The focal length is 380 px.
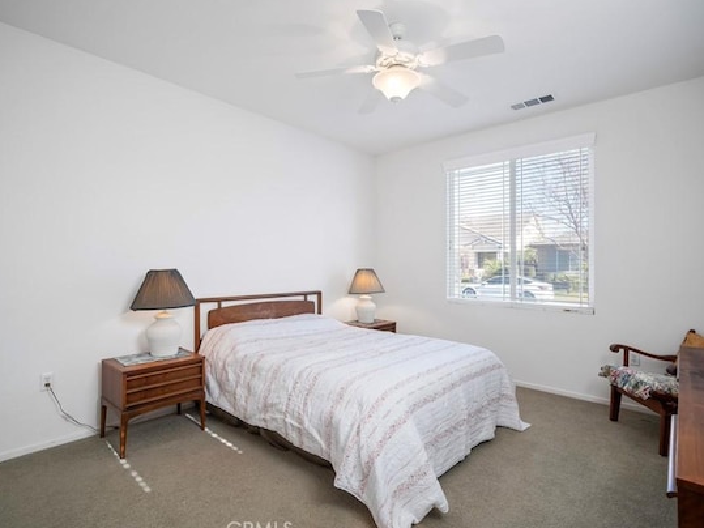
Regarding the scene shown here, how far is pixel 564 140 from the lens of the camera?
147 inches

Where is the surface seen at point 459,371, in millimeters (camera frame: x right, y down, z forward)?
(704, 711, 2549)

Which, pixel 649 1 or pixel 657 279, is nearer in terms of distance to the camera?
pixel 649 1

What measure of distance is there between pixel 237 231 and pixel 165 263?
748 millimetres

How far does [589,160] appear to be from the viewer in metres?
3.64

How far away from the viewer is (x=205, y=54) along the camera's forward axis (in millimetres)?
2767

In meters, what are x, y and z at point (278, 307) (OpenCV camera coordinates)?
(-0.76, 0.45, 3.98)

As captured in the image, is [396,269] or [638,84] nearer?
[638,84]

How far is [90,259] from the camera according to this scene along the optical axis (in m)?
2.78

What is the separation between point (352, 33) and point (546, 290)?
2.99m

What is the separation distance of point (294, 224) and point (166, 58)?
1.94 meters

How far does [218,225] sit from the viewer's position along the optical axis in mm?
3559

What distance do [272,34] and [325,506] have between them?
9.35ft

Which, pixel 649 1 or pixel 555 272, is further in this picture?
pixel 555 272

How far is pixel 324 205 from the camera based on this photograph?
4.61 m

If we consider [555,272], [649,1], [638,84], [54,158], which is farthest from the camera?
[555,272]

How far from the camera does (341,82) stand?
318cm

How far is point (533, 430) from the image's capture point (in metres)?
2.95

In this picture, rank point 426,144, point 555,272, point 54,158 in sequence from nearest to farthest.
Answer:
point 54,158 < point 555,272 < point 426,144

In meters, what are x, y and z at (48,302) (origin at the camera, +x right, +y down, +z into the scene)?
(-2.08, 0.26, 2.61)

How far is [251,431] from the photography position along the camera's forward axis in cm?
288

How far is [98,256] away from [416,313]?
3.45 m

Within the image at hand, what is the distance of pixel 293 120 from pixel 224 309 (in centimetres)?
207
